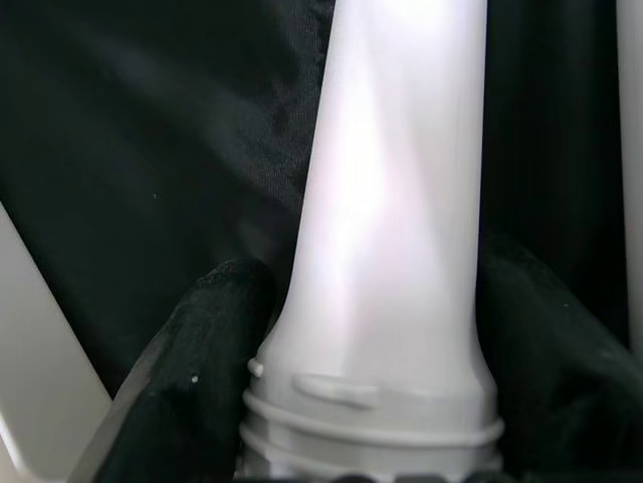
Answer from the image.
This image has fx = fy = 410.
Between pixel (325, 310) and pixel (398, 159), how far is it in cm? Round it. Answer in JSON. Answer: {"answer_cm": 3}
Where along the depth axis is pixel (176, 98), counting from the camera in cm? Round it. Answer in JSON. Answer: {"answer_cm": 11}
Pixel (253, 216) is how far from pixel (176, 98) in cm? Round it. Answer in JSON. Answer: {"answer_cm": 4}
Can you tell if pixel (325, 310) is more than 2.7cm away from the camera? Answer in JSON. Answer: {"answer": true}
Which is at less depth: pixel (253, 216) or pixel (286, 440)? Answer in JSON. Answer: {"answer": "pixel (286, 440)"}
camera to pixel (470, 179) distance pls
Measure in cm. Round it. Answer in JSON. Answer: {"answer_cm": 7}
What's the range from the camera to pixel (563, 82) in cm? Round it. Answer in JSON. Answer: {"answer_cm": 9}
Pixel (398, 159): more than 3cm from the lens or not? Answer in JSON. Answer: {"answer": true}
